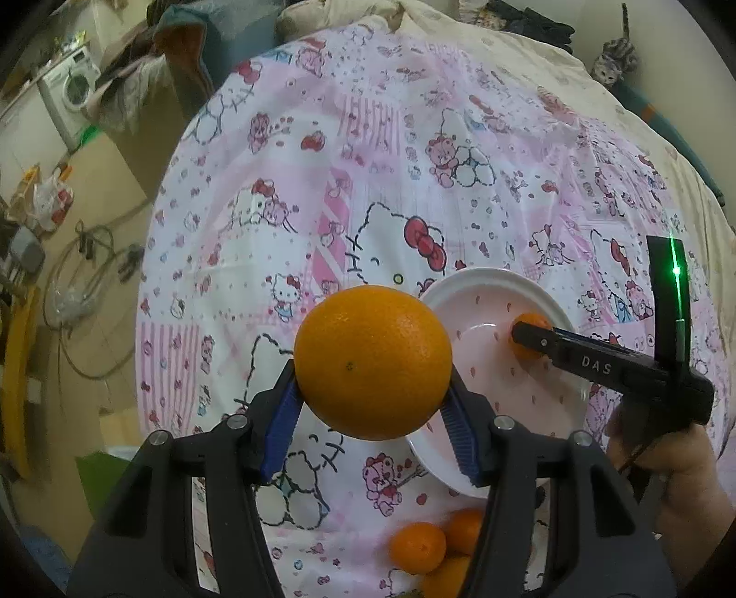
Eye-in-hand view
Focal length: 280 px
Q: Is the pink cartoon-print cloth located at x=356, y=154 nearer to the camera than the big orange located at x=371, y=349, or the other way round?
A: Going with the big orange.
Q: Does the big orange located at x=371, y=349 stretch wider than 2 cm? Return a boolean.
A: true
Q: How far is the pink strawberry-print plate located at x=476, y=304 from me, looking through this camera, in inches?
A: 9.6 in or so.
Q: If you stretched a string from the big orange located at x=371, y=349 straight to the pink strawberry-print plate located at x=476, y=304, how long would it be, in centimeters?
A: roughly 18.2 cm
